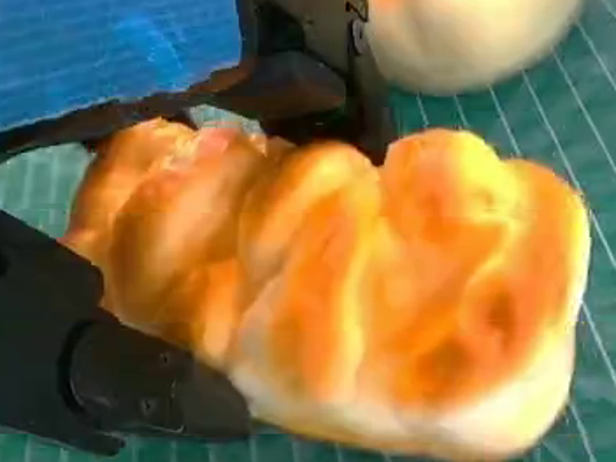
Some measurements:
Query: Check whether the distance from the camera to the bread at pixel (350, 294) is below 15 centimetres. (yes/no)
Result: yes
Query: Work out which of the surface at (606, 243) and the surface at (444, 427) is closer to the camera.
Result: surface at (444, 427)
Query: Distance of the surface at (444, 427) relative to the bread at pixel (350, 294) in centimetres? Digits only.
Result: 2.5
Query: The surface at (401, 297) is it farther from camera than the surface at (508, 146)? (yes/no)
Result: no
Query: How far is the surface at (190, 273) from me, looking through this camera in centimetres? Digits only.
Result: 12.5
Query: Measure how much further back the surface at (550, 162) is relative to the surface at (207, 295). (Unit: centimetres) Digits only.
Result: 4.9
